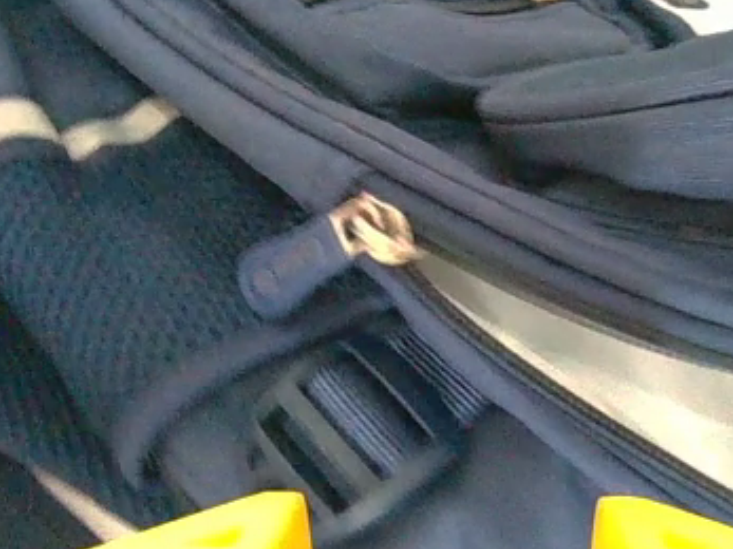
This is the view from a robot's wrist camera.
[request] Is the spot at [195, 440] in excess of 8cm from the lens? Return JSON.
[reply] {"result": true}
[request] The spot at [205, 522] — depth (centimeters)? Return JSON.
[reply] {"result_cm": 8.4}
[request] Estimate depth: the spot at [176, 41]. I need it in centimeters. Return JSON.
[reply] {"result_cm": 18.7}
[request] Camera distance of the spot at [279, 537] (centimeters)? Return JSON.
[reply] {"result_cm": 8.1}
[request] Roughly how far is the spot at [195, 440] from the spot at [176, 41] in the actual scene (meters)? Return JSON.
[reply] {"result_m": 0.087}
